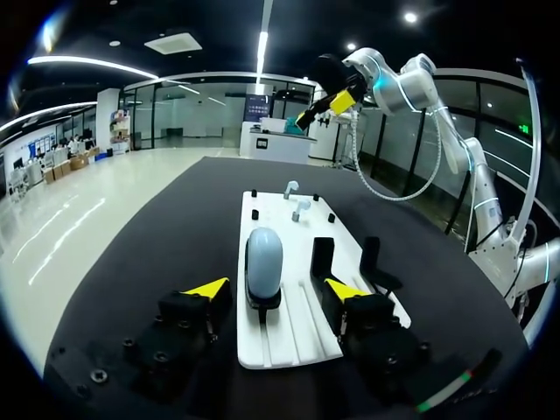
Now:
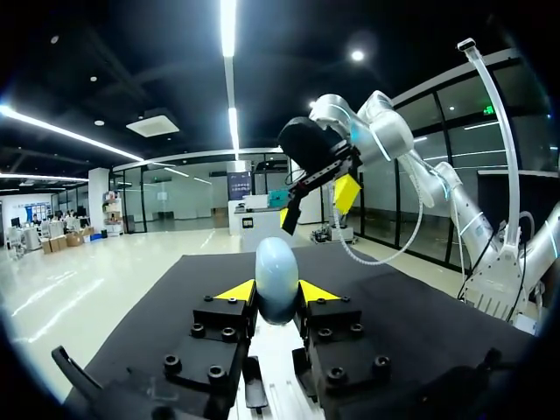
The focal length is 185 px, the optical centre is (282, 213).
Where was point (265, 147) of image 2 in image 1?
[290, 76]
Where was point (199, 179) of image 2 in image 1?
[213, 99]
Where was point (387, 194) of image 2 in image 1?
[404, 153]
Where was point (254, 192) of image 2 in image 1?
[271, 116]
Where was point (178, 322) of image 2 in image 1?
[210, 213]
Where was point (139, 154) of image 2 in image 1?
[154, 72]
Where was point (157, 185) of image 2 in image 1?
[169, 103]
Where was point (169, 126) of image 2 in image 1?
[191, 44]
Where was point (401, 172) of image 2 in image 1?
[423, 139]
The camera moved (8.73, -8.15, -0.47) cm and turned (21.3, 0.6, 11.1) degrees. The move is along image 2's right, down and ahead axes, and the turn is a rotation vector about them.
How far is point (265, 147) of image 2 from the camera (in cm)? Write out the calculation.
Same point in image 1: (290, 76)
Lens distortion: too large to triangulate
Estimated depth ≈ 494.0 cm
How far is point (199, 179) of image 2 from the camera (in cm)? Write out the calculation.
Same point in image 1: (213, 99)
Lens distortion: too large to triangulate
Estimated depth ≈ 471.8 cm
